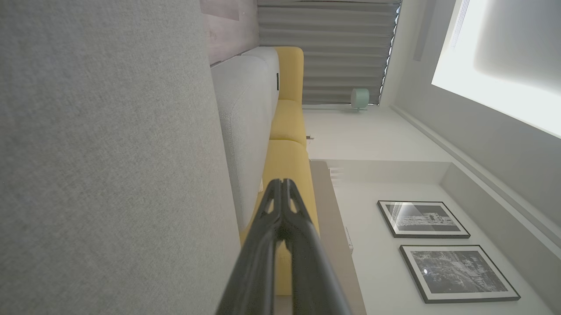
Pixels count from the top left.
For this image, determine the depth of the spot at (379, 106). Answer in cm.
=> That's 386.2 cm.
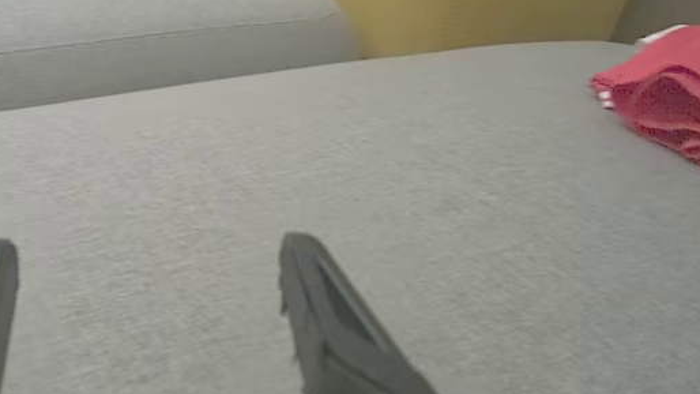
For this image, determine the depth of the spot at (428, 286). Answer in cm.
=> That's 25.6 cm.
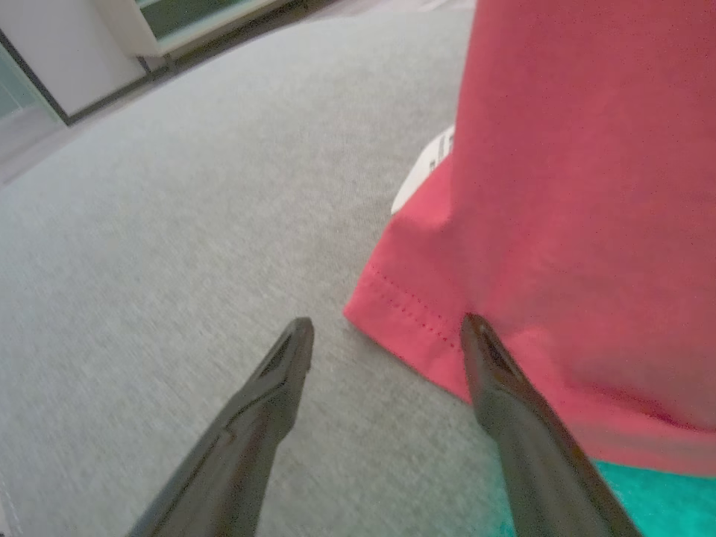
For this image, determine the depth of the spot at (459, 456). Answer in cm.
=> That's 8.2 cm.
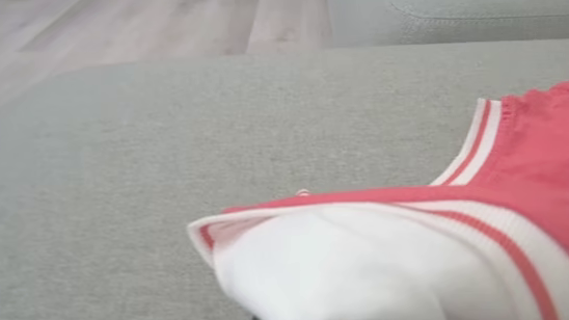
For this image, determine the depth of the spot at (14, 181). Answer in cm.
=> That's 30.4 cm.
